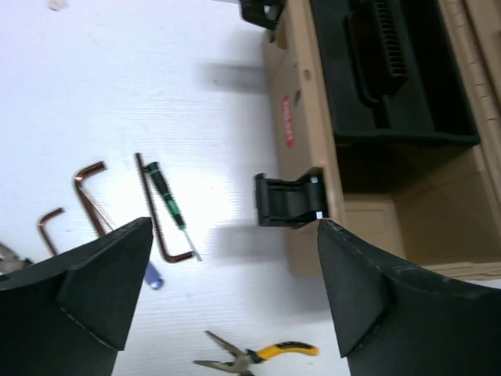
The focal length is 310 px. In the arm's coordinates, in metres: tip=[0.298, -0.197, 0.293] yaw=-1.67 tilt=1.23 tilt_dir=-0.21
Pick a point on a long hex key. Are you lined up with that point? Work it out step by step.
Long hex key: at (171, 258)
Spot straight below the gripper: (179, 268)
Error right in the image ~ -0.011 m
Error up in the image ~ 0.012 m
Image right, in the arm's axes = (cos(yaw), sin(yaw)) = (cos(-1.67), sin(-1.67)) = (-0.099, -0.995)
Image up, in the arm's axes = (-sin(yaw), cos(yaw)) = (0.995, -0.099)
Move = error right * image right + error up * image up = -0.011 * (-0.099, -0.995) + 0.012 * (0.995, -0.099) = (0.013, 0.010) m
New position = tip + move = (0.298, -0.197) + (0.013, 0.010) = (0.311, -0.187) m
Length of the move = sqrt(0.013**2 + 0.010**2) = 0.016 m
Lined up (within 0.02 m)? 0.016 < 0.02, so yes
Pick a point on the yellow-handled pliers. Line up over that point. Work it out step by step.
Yellow-handled pliers: at (244, 359)
Spot straight below the gripper: (179, 268)
Error right in the image ~ 0.089 m
Error up in the image ~ -0.111 m
Image right, in the arm's axes = (cos(yaw), sin(yaw)) = (cos(-1.67), sin(-1.67)) = (-0.099, -0.995)
Image up, in the arm's axes = (-sin(yaw), cos(yaw)) = (0.995, -0.099)
Move = error right * image right + error up * image up = 0.089 * (-0.099, -0.995) + (-0.111) * (0.995, -0.099) = (-0.119, -0.078) m
New position = tip + move = (0.298, -0.197) + (-0.119, -0.078) = (0.179, -0.275) m
Length of the move = sqrt((-0.119)**2 + (-0.078)**2) = 0.142 m
Lined up to begin with (within 0.02 m)? 0.142 >= 0.02, so no
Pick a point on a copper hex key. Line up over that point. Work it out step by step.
Copper hex key: at (41, 225)
Spot straight below the gripper: (179, 268)
Error right in the image ~ -0.172 m
Error up in the image ~ 0.047 m
Image right, in the arm's axes = (cos(yaw), sin(yaw)) = (cos(-1.67), sin(-1.67)) = (-0.099, -0.995)
Image up, in the arm's axes = (-sin(yaw), cos(yaw)) = (0.995, -0.099)
Move = error right * image right + error up * image up = -0.172 * (-0.099, -0.995) + 0.047 * (0.995, -0.099) = (0.064, 0.166) m
New position = tip + move = (0.298, -0.197) + (0.064, 0.166) = (0.362, -0.031) m
Length of the move = sqrt(0.064**2 + 0.166**2) = 0.178 m
Lined up to begin with (within 0.02 m)? 0.178 >= 0.02, so no
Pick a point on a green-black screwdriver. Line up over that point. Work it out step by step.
Green-black screwdriver: at (153, 168)
Spot straight below the gripper: (179, 268)
Error right in the image ~ -0.045 m
Error up in the image ~ 0.131 m
Image right, in the arm's axes = (cos(yaw), sin(yaw)) = (cos(-1.67), sin(-1.67)) = (-0.099, -0.995)
Image up, in the arm's axes = (-sin(yaw), cos(yaw)) = (0.995, -0.099)
Move = error right * image right + error up * image up = -0.045 * (-0.099, -0.995) + 0.131 * (0.995, -0.099) = (0.135, 0.032) m
New position = tip + move = (0.298, -0.197) + (0.135, 0.032) = (0.433, -0.165) m
Length of the move = sqrt(0.135**2 + 0.032**2) = 0.139 m
Lined up to begin with (within 0.02 m)? 0.139 >= 0.02, so no
